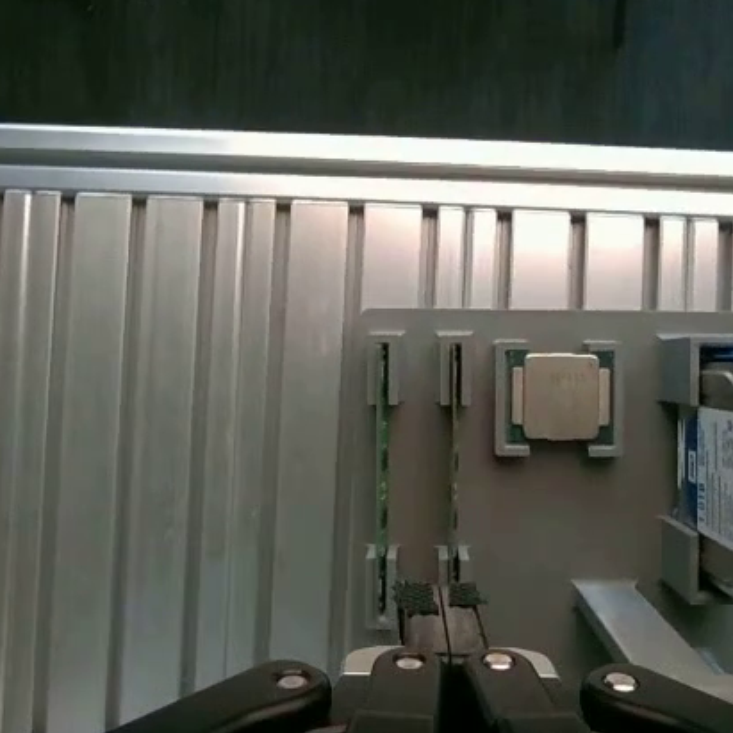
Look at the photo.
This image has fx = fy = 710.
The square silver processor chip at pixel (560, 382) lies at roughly 0.355 m from the camera.
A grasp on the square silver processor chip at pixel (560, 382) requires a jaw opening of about 0.043 m.
